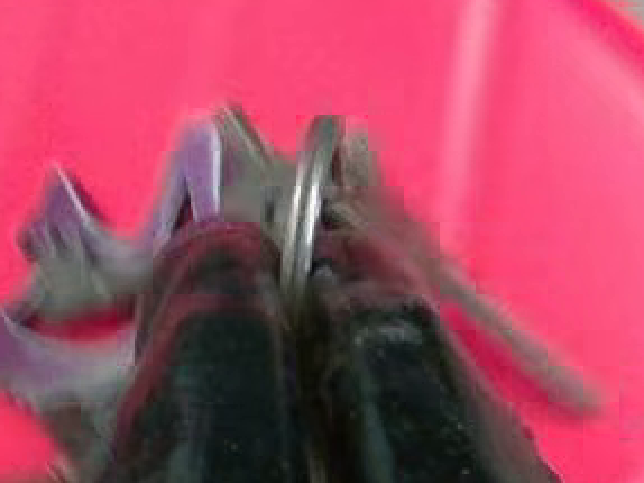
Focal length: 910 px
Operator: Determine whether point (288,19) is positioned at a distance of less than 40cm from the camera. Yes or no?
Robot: Yes.
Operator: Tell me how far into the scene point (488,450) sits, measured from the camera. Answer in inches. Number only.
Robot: 2.4
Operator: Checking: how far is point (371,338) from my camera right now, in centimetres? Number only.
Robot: 6.9
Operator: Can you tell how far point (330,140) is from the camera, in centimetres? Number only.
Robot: 11.0
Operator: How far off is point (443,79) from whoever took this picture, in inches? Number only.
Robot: 5.3
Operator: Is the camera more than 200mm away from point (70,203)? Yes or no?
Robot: No.
